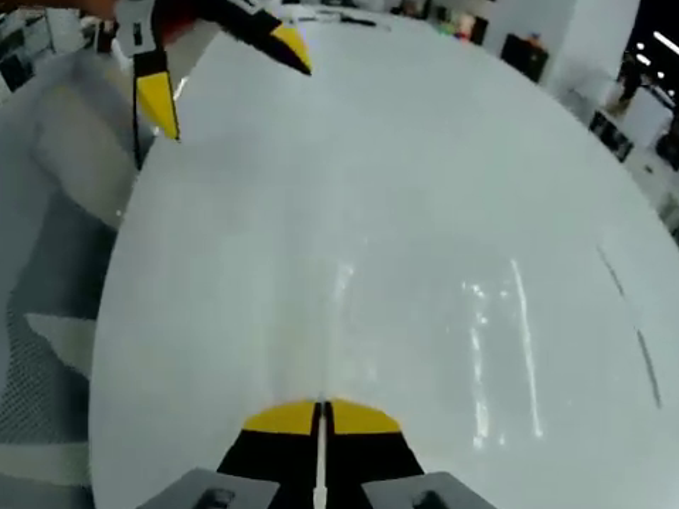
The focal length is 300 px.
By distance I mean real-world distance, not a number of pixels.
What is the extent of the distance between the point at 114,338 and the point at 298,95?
38.5 cm

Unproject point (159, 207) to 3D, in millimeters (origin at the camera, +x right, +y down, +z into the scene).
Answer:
(-164, -43, 236)

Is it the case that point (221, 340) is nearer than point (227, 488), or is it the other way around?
point (227, 488)

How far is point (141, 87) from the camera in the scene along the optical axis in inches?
5.24

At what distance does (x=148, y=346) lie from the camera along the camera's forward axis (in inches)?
6.56

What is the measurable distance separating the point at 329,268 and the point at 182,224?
5.15 inches

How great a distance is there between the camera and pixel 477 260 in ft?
0.835

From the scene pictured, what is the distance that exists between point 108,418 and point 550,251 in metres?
0.433

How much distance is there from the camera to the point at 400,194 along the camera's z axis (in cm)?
28.8

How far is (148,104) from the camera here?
5.42 inches

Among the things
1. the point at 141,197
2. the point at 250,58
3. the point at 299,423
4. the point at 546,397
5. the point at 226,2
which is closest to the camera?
the point at 299,423

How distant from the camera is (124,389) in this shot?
0.146 m

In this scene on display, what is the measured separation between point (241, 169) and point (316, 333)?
0.181 m

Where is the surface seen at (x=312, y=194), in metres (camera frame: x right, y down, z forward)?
(-0.024, -0.054, 0.270)

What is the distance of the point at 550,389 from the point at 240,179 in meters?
0.342

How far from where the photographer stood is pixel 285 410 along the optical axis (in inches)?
3.63

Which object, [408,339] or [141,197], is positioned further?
[141,197]

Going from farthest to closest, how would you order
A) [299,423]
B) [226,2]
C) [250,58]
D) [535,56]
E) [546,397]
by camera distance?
[535,56]
[250,58]
[546,397]
[226,2]
[299,423]

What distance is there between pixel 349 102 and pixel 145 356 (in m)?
0.400

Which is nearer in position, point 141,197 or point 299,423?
point 299,423

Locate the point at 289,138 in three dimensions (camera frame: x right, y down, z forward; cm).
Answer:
(-5.5, -13.2, 32.0)

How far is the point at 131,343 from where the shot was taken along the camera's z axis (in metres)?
0.165

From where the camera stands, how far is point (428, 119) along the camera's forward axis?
1.323 ft
